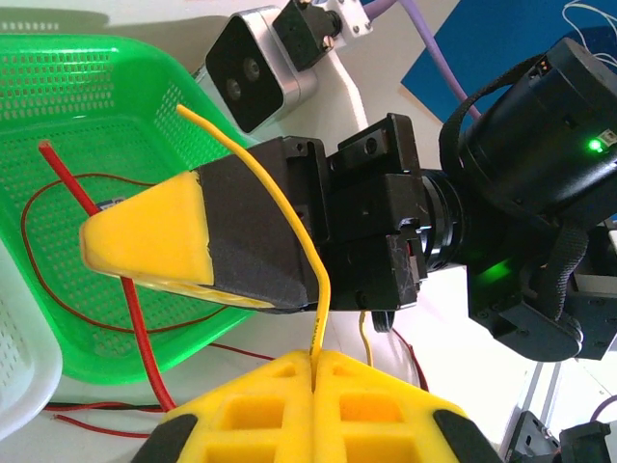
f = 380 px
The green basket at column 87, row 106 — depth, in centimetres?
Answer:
47.2 centimetres
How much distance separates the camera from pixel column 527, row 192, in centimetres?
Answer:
16.0 centimetres
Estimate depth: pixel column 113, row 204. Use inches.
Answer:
16.9 inches
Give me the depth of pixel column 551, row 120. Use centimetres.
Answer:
14.3 centimetres
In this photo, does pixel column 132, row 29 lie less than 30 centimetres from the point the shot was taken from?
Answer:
no
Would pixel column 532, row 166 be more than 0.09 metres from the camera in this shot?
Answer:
yes
